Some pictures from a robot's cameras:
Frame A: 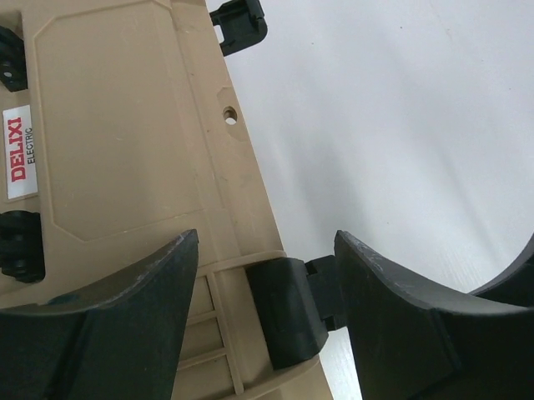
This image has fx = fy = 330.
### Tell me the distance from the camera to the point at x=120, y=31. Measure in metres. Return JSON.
{"value_m": 0.196}

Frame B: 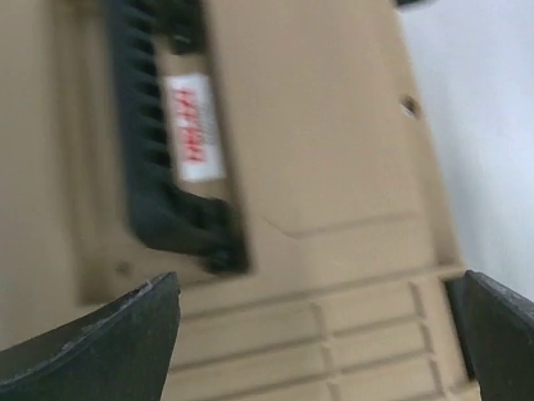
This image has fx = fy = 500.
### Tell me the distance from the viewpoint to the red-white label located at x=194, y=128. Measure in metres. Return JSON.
{"value_m": 0.280}

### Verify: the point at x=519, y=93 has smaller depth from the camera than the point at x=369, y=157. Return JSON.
{"value": false}

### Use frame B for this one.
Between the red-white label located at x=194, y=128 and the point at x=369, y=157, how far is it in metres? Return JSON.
{"value_m": 0.096}

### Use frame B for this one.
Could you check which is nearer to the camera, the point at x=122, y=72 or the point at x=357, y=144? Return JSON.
{"value": "point at x=122, y=72"}

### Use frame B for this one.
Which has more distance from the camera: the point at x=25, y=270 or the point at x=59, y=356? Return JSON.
{"value": "point at x=25, y=270"}

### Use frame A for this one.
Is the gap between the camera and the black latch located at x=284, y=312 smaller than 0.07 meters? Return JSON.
{"value": false}

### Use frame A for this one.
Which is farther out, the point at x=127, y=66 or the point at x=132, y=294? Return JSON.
{"value": "point at x=127, y=66"}

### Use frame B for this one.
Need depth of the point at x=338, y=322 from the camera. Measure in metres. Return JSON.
{"value_m": 0.230}

